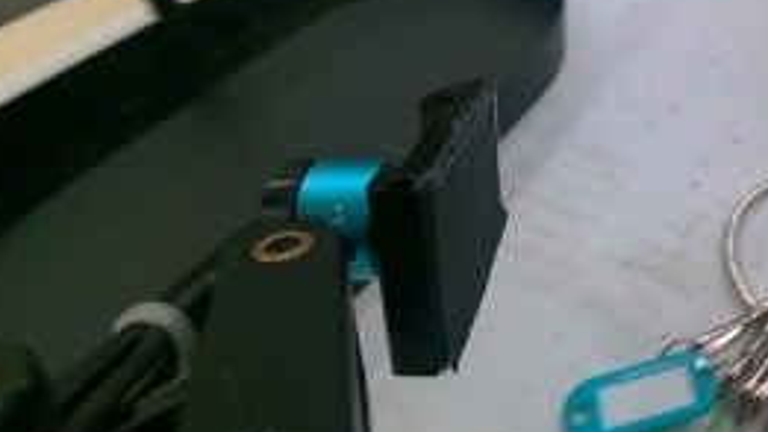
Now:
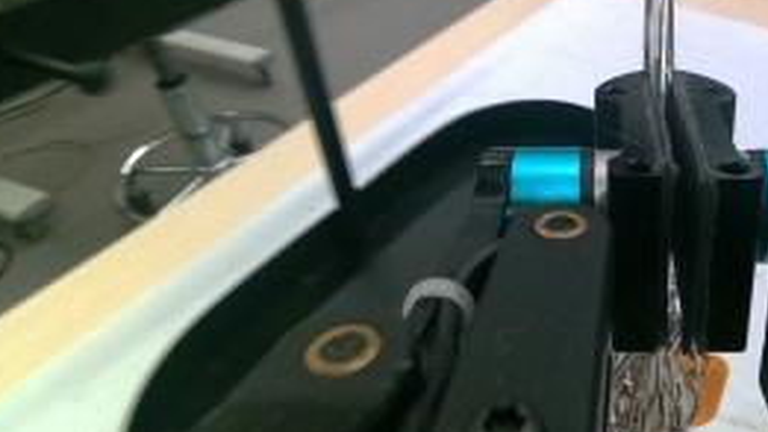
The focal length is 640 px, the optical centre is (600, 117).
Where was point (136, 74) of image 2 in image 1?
out of view
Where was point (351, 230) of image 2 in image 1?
[181, 50]
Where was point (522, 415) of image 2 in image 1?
on the gripper
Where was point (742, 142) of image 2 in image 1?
out of view
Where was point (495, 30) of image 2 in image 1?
out of view
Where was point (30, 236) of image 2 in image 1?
out of view
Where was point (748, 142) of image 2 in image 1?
out of view
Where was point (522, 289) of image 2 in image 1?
on the gripper
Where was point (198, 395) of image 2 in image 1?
out of view
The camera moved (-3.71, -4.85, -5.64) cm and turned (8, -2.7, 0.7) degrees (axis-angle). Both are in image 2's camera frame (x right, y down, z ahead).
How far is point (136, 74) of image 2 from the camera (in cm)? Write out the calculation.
In image 1: out of view, so can't triangulate
Depth ≈ 165.2 cm
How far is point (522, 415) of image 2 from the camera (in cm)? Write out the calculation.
In image 1: it moves with the camera, so can't triangulate
Depth ≈ 4.8 cm
